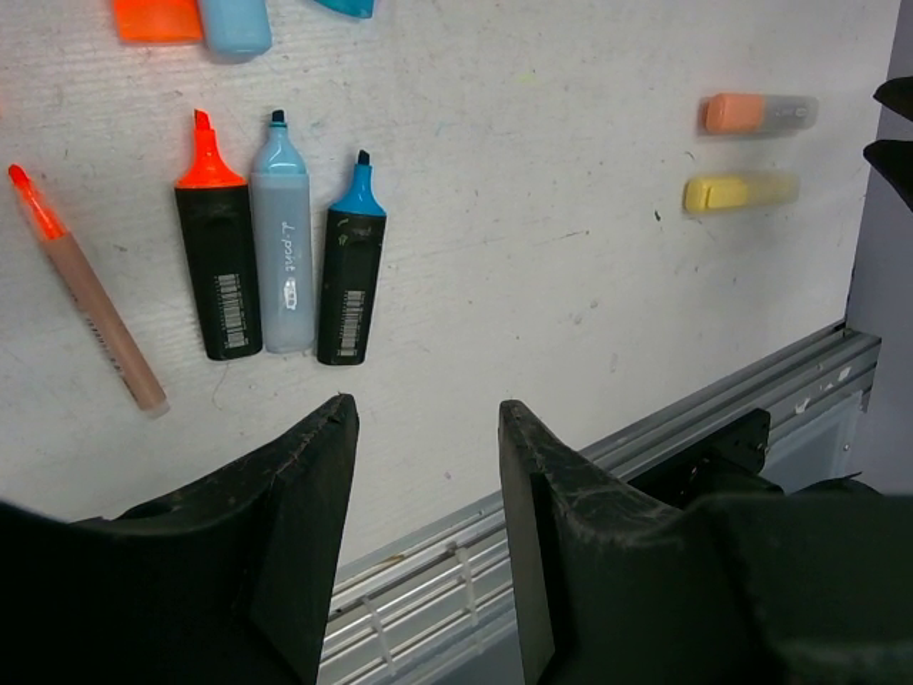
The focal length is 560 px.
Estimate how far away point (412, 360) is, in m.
0.305
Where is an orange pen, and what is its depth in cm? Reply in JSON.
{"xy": [62, 249], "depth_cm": 20.2}
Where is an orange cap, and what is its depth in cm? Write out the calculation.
Position in the image: (733, 113)
Endpoints: (734, 93), (734, 133)
Size in the image = 133 - 93 = 40 px
Real size: about 2.4 cm
Depth = focal length * real size / size in the image = 560 * 2.4 / 40 = 33.6 cm
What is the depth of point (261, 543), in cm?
8.0
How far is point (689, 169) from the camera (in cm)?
37.0
